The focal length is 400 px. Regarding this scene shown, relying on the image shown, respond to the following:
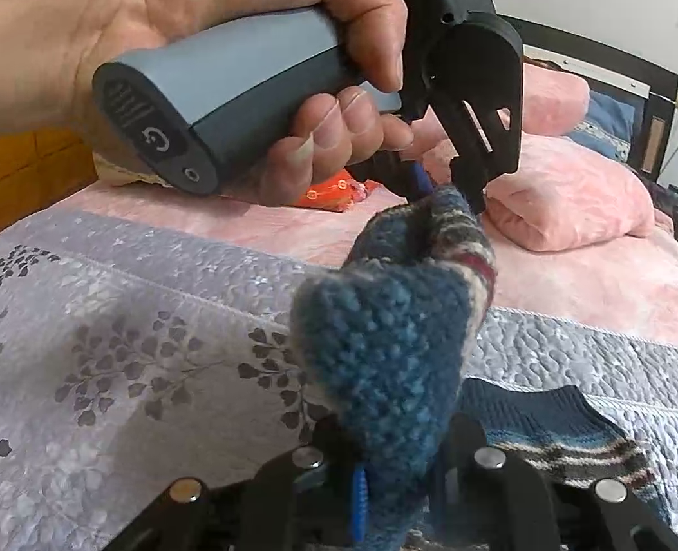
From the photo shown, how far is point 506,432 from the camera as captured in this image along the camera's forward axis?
31.3 centimetres

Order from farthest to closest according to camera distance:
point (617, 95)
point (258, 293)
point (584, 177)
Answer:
1. point (617, 95)
2. point (584, 177)
3. point (258, 293)

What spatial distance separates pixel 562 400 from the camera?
1.191 feet

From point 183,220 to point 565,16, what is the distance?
161.3 centimetres

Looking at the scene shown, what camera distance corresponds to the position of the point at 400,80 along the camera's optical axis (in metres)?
0.141

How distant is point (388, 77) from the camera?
13.6cm

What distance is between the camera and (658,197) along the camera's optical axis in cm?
104.0

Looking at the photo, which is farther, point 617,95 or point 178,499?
point 617,95

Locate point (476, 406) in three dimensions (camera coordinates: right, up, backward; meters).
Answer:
(0.130, -0.127, -0.351)

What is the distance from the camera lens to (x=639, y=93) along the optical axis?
1.160 metres

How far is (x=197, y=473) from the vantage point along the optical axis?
0.280 meters

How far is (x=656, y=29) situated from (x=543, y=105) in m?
1.017

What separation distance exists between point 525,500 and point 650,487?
1.080 feet

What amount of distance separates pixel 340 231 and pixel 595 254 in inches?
21.41

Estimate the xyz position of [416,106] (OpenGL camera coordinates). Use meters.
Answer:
(0.040, 0.092, -0.197)

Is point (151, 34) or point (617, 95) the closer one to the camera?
point (151, 34)

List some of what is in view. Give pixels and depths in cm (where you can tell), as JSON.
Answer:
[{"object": "bed", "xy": [73, 354], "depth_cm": 38.2}, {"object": "striped knit garment", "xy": [395, 354]}]

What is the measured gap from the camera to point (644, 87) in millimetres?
1142
